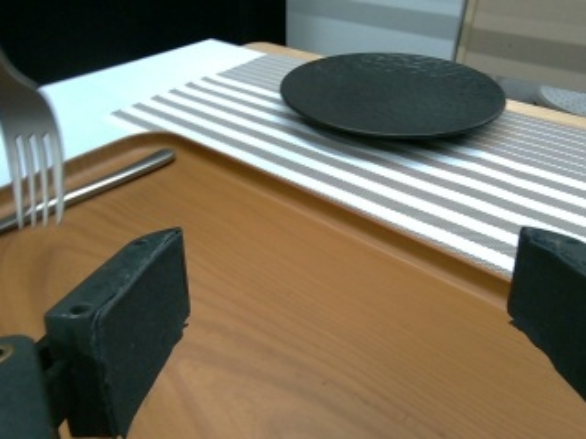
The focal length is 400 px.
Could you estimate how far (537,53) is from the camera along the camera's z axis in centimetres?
119.8

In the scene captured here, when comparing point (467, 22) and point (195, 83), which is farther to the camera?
point (467, 22)

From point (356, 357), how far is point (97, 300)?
13.3cm

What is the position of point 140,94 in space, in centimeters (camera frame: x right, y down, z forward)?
(-16.2, -13.4, 43.2)

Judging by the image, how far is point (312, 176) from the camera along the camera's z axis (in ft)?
0.964

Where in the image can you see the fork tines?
(32, 138)

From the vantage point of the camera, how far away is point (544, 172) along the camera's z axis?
0.949 feet

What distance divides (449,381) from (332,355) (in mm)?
50

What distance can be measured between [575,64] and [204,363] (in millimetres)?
1426

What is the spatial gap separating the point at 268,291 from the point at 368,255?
61 mm

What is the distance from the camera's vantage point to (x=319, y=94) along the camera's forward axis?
0.388 meters

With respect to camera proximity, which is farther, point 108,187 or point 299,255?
point 108,187

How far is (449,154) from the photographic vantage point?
31.3cm

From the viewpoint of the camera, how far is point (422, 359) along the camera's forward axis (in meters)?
0.172

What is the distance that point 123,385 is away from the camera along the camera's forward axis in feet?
0.226

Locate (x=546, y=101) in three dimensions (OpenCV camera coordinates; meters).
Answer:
(1.080, -0.503, 1.624)

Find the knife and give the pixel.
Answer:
(70,198)

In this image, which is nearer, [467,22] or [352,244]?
[352,244]

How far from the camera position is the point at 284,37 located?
1463 mm
